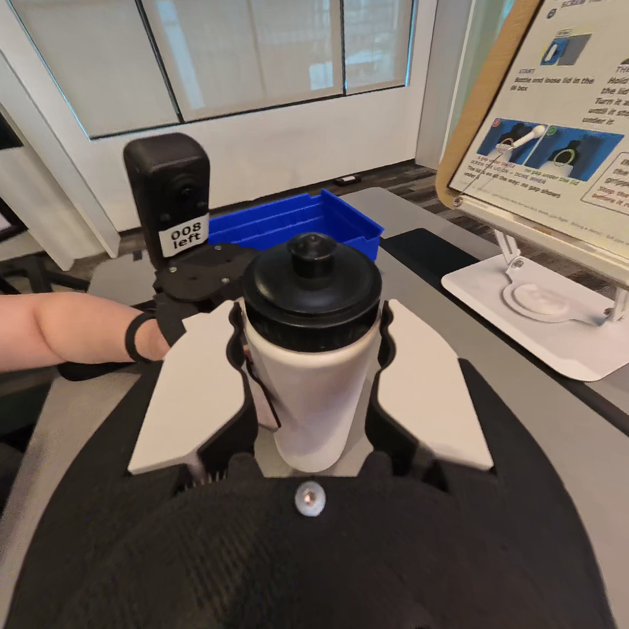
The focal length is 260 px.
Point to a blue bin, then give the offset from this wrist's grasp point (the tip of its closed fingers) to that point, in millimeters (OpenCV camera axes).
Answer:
(296, 221), offset (-35, -182, 389)

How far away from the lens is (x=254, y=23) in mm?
2069

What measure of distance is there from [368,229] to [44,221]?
2791mm

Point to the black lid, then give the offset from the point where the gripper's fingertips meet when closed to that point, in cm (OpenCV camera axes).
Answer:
[311,293], offset (0.0, -0.3, -3.6)

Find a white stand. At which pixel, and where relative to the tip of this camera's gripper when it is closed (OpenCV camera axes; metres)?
(544, 306), offset (0.318, -0.005, 0.217)

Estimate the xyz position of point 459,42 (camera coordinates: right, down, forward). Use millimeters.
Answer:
(1283, -2413, 2340)

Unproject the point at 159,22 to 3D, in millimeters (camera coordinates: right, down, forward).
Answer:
(-1103, -2074, 1876)

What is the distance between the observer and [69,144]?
2.014m

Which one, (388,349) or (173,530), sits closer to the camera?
(173,530)

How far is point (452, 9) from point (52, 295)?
3.625 meters

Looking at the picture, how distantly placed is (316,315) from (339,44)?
3.312m

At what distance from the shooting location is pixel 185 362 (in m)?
0.087

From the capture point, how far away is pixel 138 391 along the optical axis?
77mm

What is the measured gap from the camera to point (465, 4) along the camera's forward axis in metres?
2.195

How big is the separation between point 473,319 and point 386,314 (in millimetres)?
322

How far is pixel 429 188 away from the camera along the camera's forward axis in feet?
8.672

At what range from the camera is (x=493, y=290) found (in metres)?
0.407

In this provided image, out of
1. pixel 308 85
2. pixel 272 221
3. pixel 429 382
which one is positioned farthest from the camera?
pixel 308 85

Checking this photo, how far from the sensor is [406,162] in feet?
10.964
